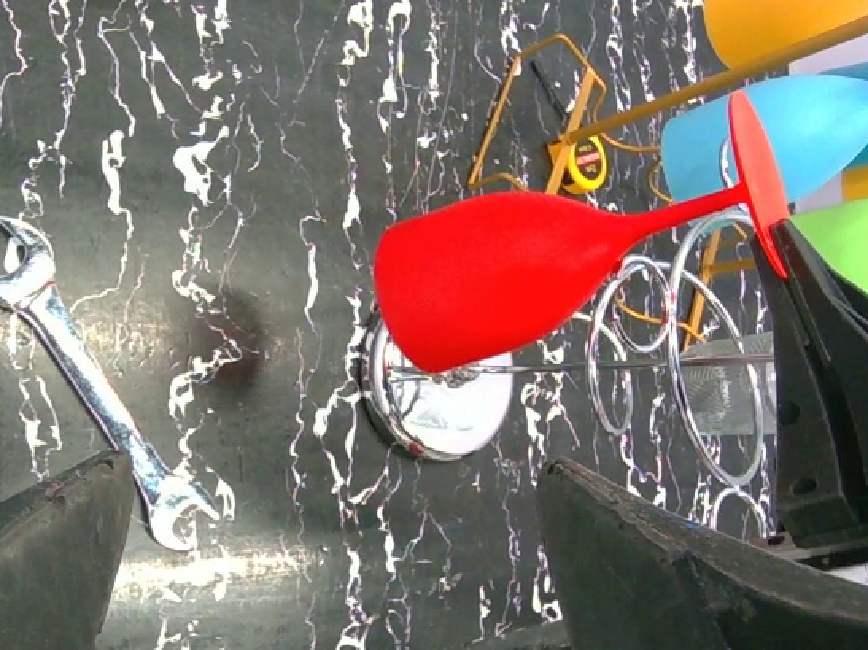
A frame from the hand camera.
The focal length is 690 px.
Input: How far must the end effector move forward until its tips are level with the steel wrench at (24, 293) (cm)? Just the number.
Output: 21.0
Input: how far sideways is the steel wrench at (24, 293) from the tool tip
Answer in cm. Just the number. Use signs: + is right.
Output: -17.9
